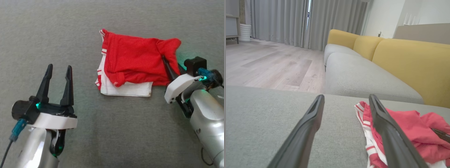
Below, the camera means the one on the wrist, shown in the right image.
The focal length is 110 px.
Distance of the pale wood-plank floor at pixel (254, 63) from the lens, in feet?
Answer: 5.0
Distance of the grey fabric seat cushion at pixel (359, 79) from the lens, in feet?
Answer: 2.1
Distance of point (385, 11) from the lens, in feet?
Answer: 6.8
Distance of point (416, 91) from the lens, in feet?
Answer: 2.3
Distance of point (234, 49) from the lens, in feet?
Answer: 6.2
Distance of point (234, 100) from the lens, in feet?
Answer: 0.9
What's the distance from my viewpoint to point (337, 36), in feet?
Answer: 8.6
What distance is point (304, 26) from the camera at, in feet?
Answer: 10.7
